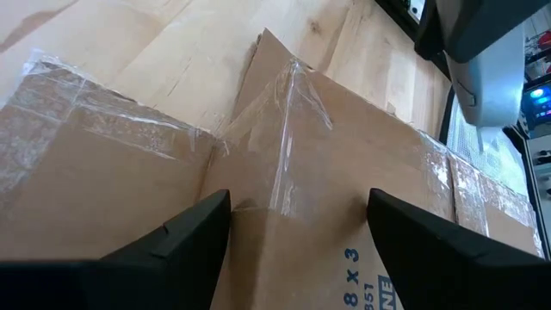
Give the two-axis move, ignoring depth, that centers the gripper on the brown cardboard box at (314, 147).
Right 0.4 cm and up 2.1 cm
Give me the range from the camera to the brown cardboard box at (314, 147).
10.4 cm
